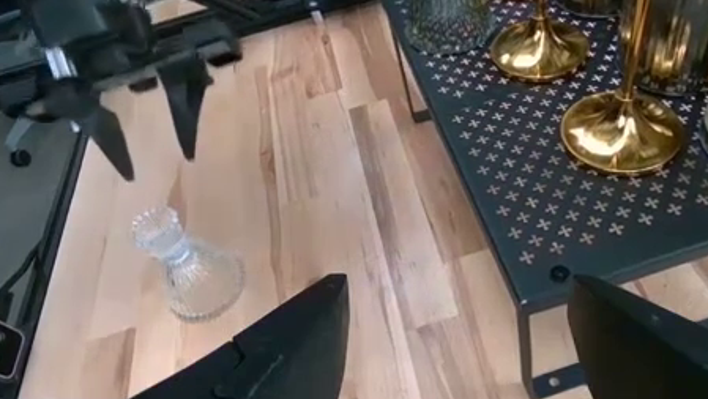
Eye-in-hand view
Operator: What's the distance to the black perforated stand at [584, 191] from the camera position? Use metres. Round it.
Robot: 0.26 metres
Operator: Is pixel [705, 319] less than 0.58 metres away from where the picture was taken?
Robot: yep
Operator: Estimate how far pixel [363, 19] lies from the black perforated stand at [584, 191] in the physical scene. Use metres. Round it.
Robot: 0.51 metres
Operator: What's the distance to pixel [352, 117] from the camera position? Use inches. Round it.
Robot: 22 inches
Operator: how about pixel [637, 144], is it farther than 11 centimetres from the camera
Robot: yep
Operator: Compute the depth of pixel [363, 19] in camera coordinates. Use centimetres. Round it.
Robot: 69 centimetres
